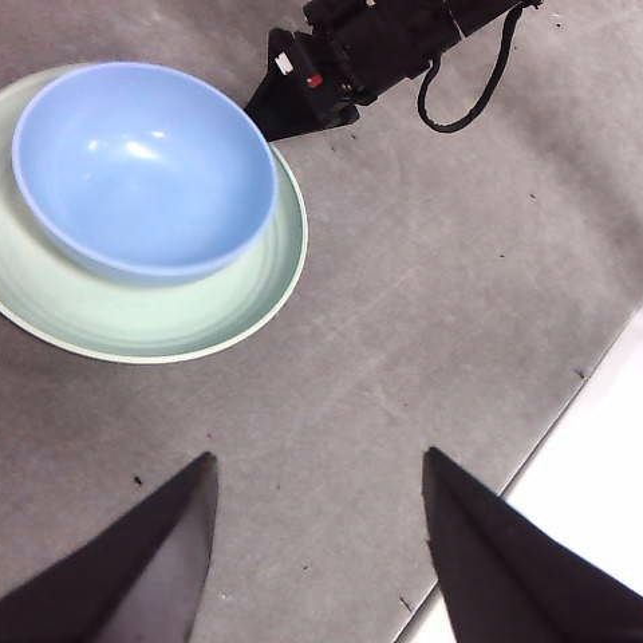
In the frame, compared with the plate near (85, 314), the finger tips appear lower.
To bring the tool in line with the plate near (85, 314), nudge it left.
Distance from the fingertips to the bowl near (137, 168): 12 inches.
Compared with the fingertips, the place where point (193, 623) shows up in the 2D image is lower.
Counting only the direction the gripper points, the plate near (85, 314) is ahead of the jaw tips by 8 inches.
